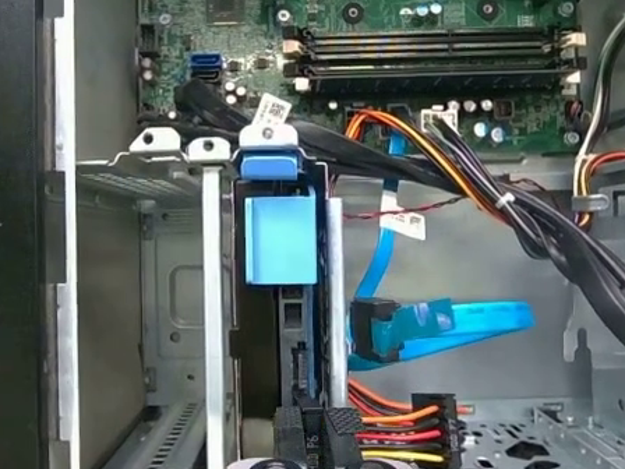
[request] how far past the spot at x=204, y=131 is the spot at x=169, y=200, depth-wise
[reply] approximately 2.3 inches
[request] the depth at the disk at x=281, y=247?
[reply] approximately 6.6 inches
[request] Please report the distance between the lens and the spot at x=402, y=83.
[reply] approximately 11.5 inches
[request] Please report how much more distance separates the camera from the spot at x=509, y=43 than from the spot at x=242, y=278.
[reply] approximately 5.3 inches
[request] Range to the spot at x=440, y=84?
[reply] approximately 11.6 inches
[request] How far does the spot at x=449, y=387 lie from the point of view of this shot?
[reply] approximately 13.1 inches
